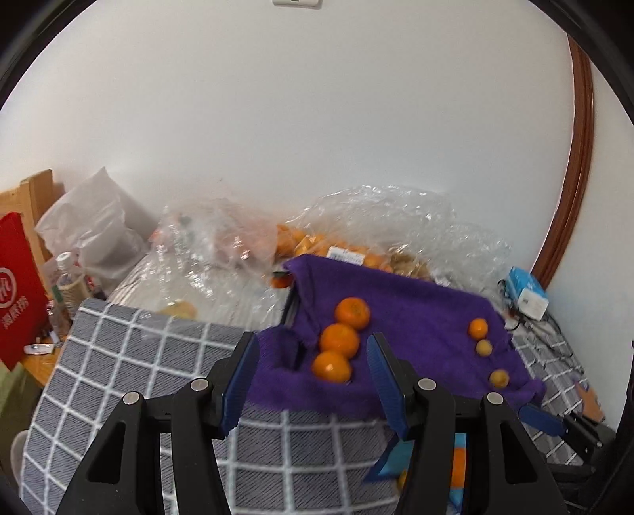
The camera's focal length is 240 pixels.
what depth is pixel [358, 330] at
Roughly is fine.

In this image, the depth of pixel [358, 330] is roughly 28 centimeters.

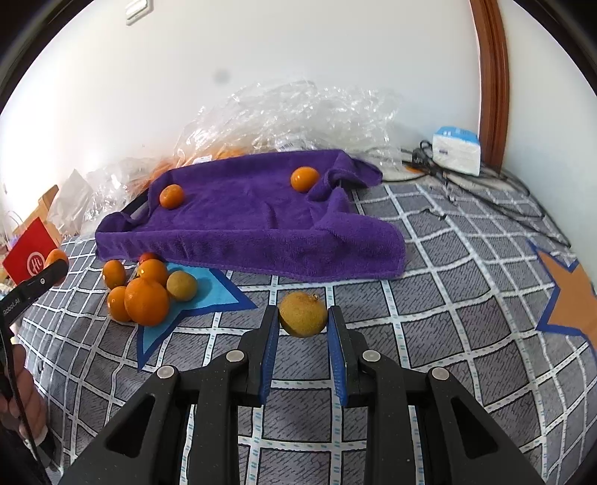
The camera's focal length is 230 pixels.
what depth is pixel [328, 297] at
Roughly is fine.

In this image, the depth of pixel [328, 297] is roughly 16 centimeters.

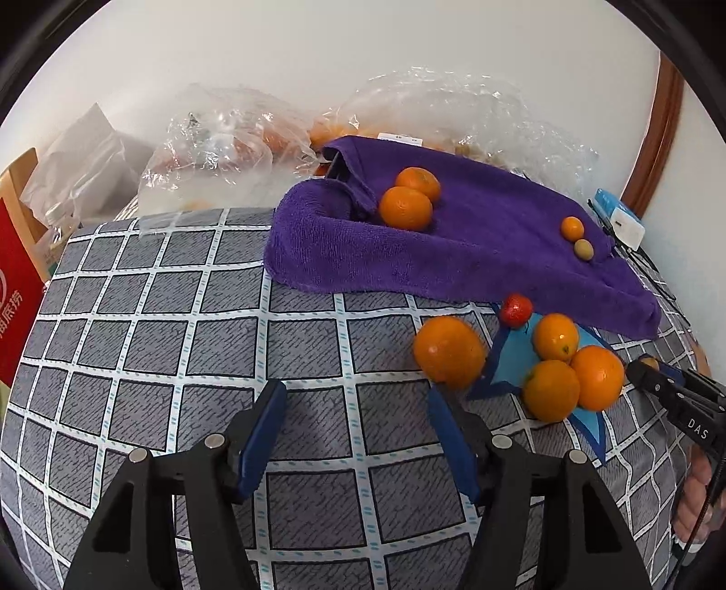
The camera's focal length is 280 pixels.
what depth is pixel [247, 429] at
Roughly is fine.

In this image, the depth of pixel [247, 429] is roughly 8 centimeters.

